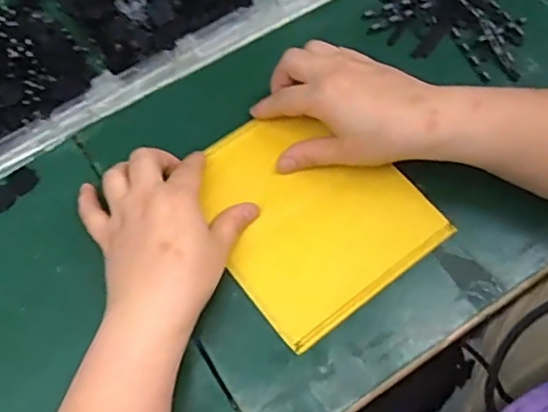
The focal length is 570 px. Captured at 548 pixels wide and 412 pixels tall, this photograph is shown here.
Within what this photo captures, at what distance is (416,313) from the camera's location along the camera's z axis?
1.335 ft

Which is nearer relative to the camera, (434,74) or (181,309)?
(181,309)

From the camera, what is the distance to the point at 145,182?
1.289ft

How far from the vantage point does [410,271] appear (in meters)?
0.41

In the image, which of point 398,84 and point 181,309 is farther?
point 398,84

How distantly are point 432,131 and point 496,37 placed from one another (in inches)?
6.36

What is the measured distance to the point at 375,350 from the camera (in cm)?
39.6

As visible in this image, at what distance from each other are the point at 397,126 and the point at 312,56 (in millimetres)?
88

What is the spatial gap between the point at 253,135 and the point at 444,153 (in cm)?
15.1

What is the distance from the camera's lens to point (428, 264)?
419mm

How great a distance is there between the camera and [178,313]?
1.146 feet

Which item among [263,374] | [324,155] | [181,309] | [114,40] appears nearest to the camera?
[181,309]

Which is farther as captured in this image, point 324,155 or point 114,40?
point 114,40

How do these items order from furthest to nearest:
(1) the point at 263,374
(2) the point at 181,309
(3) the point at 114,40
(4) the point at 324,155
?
(3) the point at 114,40, (4) the point at 324,155, (1) the point at 263,374, (2) the point at 181,309

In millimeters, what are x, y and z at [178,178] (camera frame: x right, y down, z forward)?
(-67, -20, 406)

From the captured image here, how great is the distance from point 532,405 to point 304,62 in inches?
10.77

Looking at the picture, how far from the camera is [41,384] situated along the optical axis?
0.40 metres

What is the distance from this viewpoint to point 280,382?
389 mm

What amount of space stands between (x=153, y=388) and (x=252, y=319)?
9.2 centimetres

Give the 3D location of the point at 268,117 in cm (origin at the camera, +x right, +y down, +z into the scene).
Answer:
(-0.4, -7.0, 45.5)

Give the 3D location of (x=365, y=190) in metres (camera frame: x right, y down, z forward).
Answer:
(0.071, -0.012, 0.442)

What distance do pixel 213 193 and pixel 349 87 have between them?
131mm

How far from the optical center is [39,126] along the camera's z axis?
18.12 inches
